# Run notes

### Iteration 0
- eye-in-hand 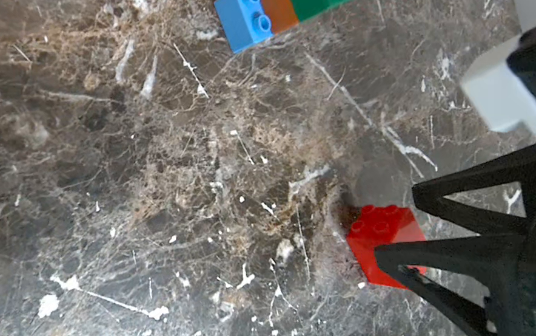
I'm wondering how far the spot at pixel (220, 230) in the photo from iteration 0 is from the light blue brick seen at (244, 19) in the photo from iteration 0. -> ~113 mm
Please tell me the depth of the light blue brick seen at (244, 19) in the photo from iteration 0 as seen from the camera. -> Depth: 233 mm.

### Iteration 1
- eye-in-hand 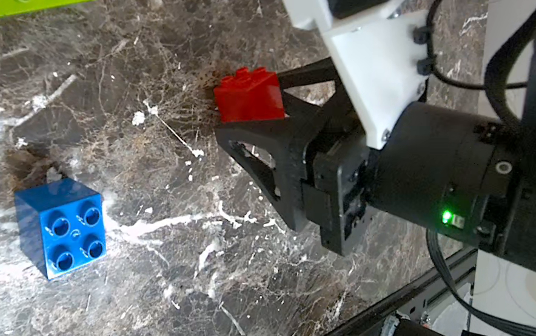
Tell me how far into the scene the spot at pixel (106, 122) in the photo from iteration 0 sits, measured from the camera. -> The depth is 186 mm.

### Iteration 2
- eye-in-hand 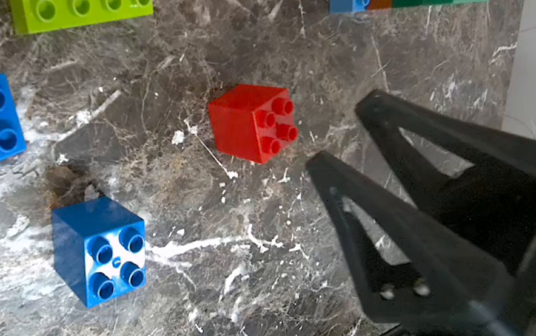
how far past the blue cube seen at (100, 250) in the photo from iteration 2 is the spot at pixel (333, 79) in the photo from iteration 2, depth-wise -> My estimate is 190 mm.
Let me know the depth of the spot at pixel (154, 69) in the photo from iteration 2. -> About 217 mm from the camera.
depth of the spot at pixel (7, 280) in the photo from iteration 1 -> Roughly 192 mm from the viewpoint.
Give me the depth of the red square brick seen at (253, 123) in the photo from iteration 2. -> About 240 mm from the camera.
